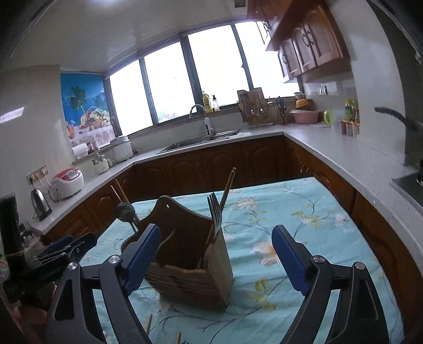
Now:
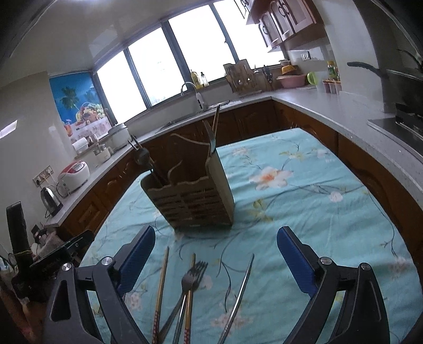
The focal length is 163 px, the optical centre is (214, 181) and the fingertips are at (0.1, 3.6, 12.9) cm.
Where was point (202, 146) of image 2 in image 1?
[202, 219]
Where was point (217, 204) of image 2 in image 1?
[212, 293]
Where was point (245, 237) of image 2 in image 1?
[240, 326]
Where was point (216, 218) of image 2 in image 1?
[209, 301]
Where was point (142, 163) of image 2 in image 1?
[124, 220]
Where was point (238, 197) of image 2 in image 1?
[238, 271]
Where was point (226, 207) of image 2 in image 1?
[223, 292]
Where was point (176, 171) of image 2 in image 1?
[166, 245]
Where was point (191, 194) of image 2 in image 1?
[182, 279]
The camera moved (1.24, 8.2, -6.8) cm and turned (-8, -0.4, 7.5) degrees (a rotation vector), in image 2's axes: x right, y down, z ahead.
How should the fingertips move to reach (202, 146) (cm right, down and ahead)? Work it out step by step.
In image 1: (202, 219)
Lens distortion: small
With the camera's turn undone = (202, 219) rotated by (8, 0.4, -7.5) degrees = (207, 197)
Shift in y = 197 - 146 = 51 px
Pixels from centre = 197 - 181 = 16 px
Depth = (focal length * move down - pixels from centre * move ahead) / shift = (163 * 8.2 - 16 * (-6.8)) / 51 = (1336.6 - (-108.8)) / 51 = 1445.4 / 51 = 28.3 cm
Right of the camera = (x - centre x) * depth / focal length = (202 - 214) * 28.3 / 163 = -2.1 cm
Down from the camera = (y - centre y) * depth / focal length = (146 - 181) * 28.3 / 163 = -6.1 cm
From the fingertips = (right, down, depth) - fingertips = (-2.1, -6.1, 28.3) - (0.1, 3.6, 12.9) = (-2.2, -9.7, 15.4) cm
If I closed now, would that point be between the fingertips? no
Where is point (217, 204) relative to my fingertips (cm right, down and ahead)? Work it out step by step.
In image 1: (212, 293)
Lens distortion: too large to triangulate
Depth ≈ 26.7 cm
Right of the camera = (x - centre x) * depth / focal length = (217 - 214) * 26.7 / 163 = 0.5 cm
Down from the camera = (y - centre y) * depth / focal length = (204 - 181) * 26.7 / 163 = 3.8 cm
From the fingertips = (right, down, depth) - fingertips = (0.5, 3.8, 26.7) - (0.1, 3.6, 12.9) = (0.4, 0.2, 13.8) cm
If I closed now, would that point be between the fingertips? no
